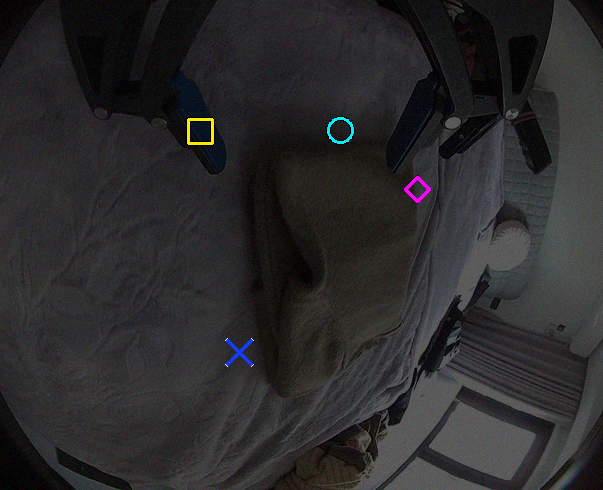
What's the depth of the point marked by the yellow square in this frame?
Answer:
Approx. 81 millimetres.
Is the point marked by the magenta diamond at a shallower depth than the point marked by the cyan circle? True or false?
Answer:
False.
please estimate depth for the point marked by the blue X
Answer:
Approx. 180 millimetres.
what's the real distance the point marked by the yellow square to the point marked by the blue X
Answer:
Approx. 178 millimetres.
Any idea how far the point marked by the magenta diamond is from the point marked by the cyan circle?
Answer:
Approx. 219 millimetres.
